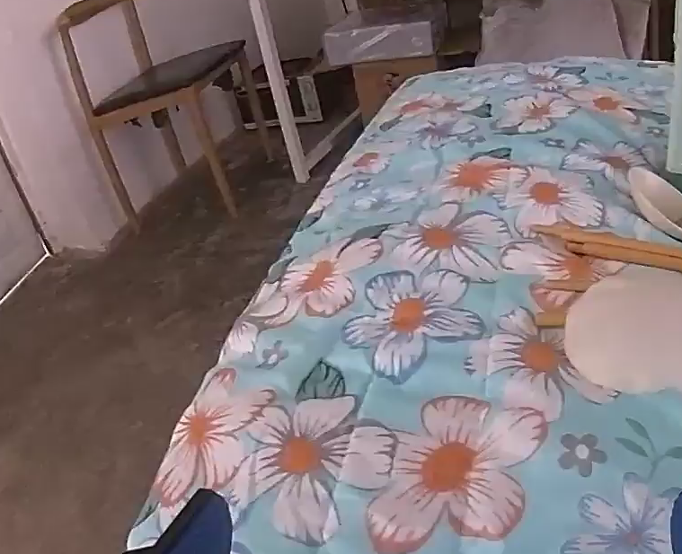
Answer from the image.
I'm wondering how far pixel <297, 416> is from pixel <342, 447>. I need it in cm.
Close to 2.7 cm.
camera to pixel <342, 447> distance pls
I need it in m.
About 0.211 m from the camera.
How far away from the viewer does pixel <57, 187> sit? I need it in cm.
Pixel <57, 187> sits about 153.3 cm away.
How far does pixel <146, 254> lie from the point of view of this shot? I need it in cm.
Roughly 148.9 cm from the viewpoint.
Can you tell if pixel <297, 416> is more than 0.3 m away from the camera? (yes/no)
No
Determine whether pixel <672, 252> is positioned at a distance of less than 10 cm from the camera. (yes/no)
No
